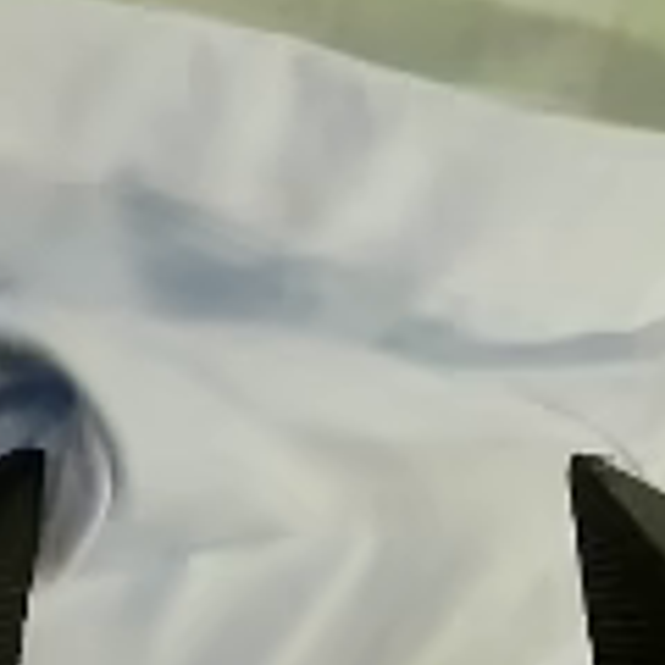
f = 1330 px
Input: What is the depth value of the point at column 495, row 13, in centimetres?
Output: 25.5 cm
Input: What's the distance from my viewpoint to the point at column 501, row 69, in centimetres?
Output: 26.1 cm
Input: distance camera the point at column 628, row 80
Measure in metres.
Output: 0.289 m
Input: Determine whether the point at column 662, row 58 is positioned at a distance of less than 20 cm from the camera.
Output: nope
